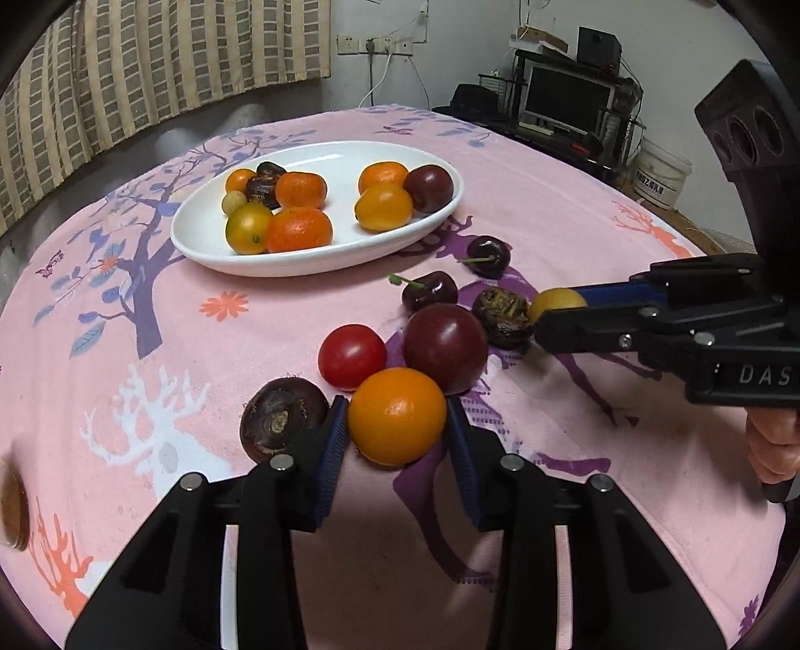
Is the orange fruit more than 3.3 inches wide, edge to edge? True or false?
false
Which one is closer up, the white oval plate or the red tomato?
the red tomato
closer one? the dark plum / the monitor
the dark plum
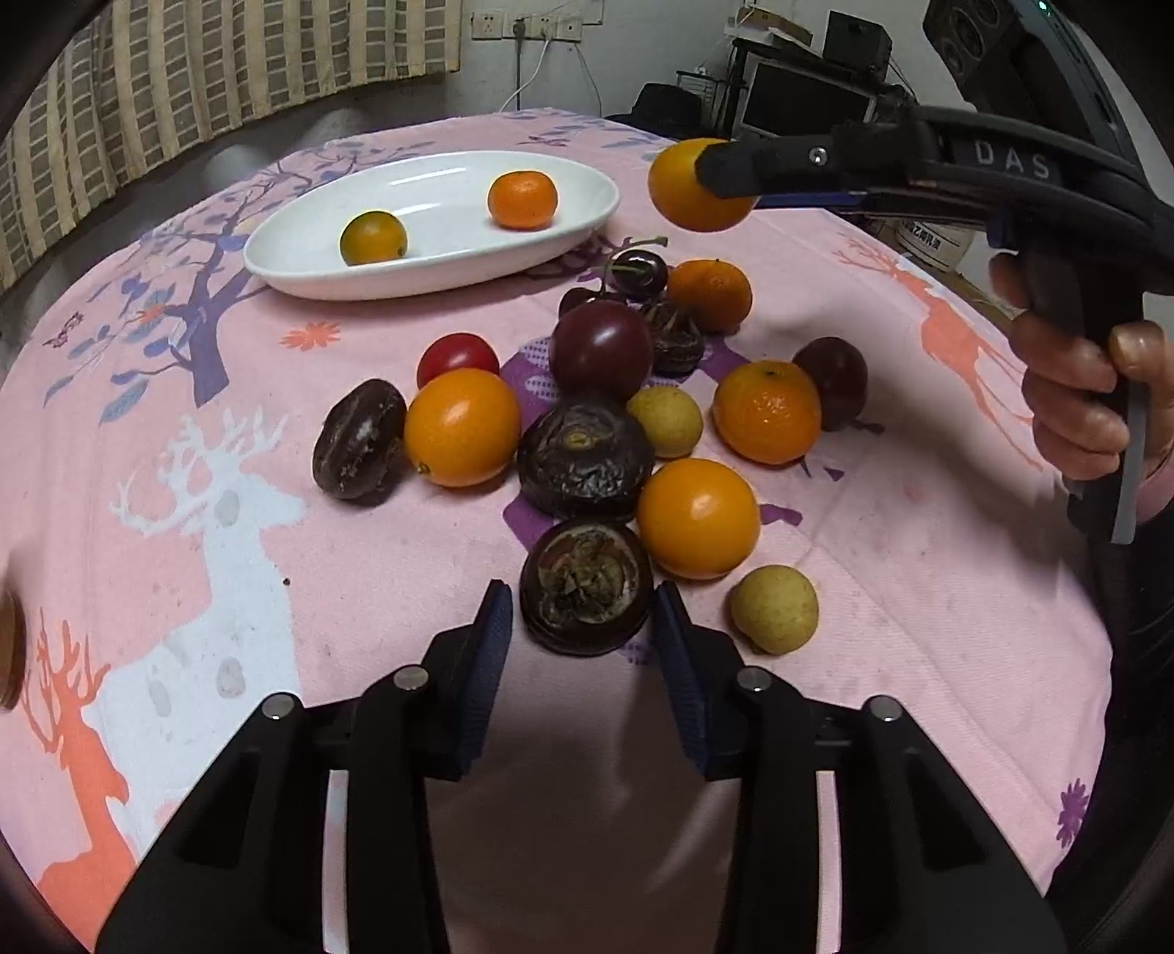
Which one is closer up, the smooth orange fruit or the red tomato?
the smooth orange fruit
closer one? the dark wrinkled mangosteen / the greenish-yellow citrus
the dark wrinkled mangosteen
